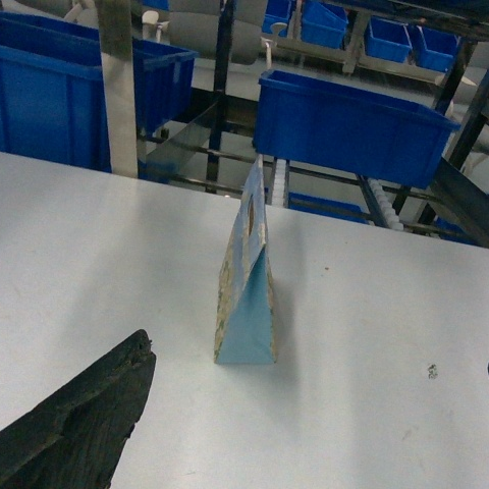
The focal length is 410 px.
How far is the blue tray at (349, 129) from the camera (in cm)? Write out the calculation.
True size: about 43.7 cm
Edges: (258, 109), (443, 150)
Size in the image = sqrt((443 - 258)^2 + (150 - 109)^2) = 189 px
Depth = focal length * true size / size in the image = 410 * 43.7 / 189 = 94.8 cm
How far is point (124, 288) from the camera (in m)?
0.428
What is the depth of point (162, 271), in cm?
45.7
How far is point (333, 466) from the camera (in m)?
0.331
